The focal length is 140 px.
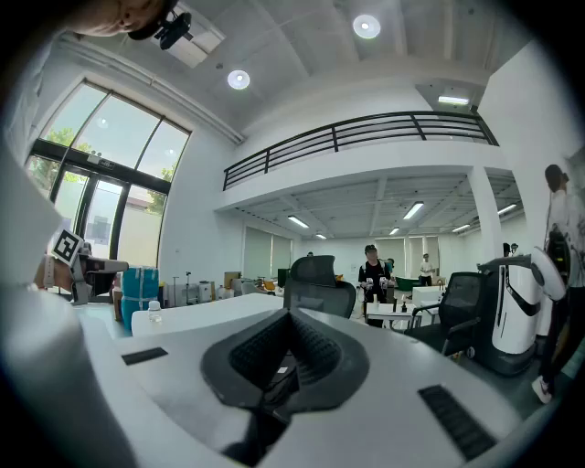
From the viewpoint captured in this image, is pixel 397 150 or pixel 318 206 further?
pixel 318 206

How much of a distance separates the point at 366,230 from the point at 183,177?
6524 millimetres

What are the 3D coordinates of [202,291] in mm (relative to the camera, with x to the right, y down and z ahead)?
(-1901, 1096, 2503)

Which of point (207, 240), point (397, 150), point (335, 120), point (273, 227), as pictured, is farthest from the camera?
point (273, 227)

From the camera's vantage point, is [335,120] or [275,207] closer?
[335,120]

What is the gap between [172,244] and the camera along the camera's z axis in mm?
2483

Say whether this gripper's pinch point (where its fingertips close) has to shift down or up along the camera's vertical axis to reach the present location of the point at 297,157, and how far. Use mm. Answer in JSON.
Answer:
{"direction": "up", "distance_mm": 1634}

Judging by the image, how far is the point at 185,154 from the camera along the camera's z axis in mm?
2593

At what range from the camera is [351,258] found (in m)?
5.564

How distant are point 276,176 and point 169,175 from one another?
8.719 feet

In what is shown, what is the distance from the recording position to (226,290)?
2.981m

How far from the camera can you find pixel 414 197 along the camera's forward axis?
2.508 meters

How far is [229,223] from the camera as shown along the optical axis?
150.53 inches

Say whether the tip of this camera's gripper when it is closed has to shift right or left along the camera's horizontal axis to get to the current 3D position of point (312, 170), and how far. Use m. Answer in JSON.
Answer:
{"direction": "right", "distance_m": 0.316}

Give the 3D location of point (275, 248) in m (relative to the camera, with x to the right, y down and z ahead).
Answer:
(-0.754, 0.401, 5.928)

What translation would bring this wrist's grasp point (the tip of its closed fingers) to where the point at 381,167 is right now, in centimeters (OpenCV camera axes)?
(122.1, -103.1, 147.7)

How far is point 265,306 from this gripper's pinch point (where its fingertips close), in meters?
1.156

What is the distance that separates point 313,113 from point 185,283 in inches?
193.30

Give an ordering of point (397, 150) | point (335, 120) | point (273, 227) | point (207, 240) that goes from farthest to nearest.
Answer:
point (273, 227) > point (207, 240) > point (335, 120) > point (397, 150)

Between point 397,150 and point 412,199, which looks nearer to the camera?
point 397,150

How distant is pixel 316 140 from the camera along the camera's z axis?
236.1cm

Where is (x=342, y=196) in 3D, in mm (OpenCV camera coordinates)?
(1145, -976, 3034)

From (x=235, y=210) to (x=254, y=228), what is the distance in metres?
1.022

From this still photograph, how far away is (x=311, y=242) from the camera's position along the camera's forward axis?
21.208ft

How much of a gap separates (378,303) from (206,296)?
3.154 meters

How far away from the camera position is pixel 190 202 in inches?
111.65

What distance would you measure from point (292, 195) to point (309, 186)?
0.920 metres
